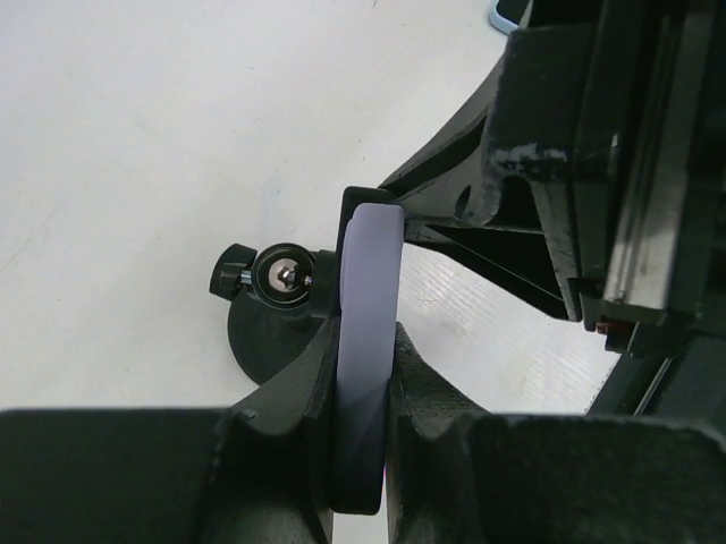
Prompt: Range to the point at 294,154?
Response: Around 0.363 metres.

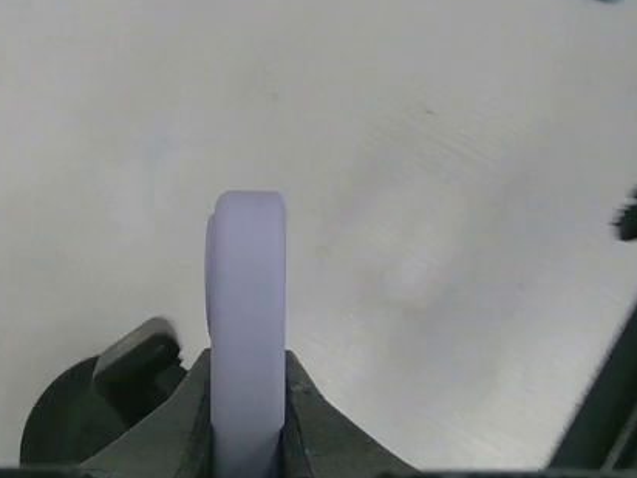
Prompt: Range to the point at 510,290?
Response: Around 0.379 metres.

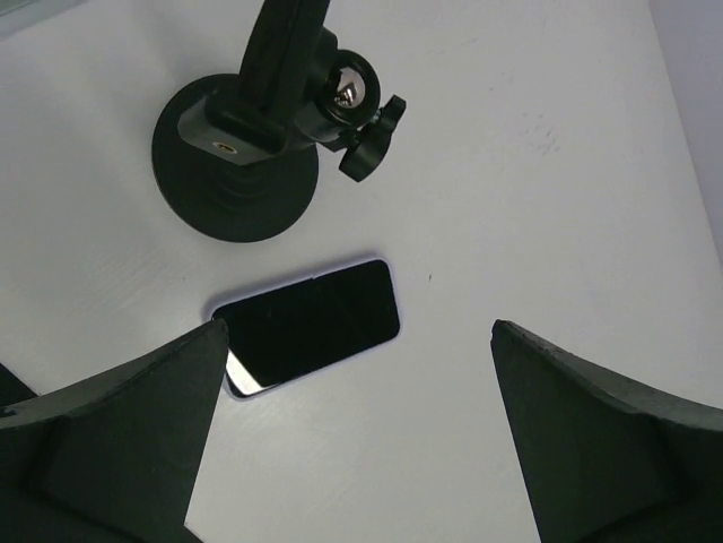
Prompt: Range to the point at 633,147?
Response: Around 0.510 metres.

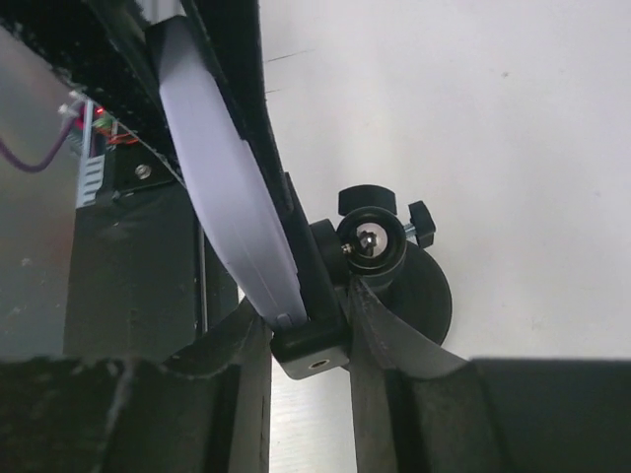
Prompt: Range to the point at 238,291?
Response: Around 0.333 metres.

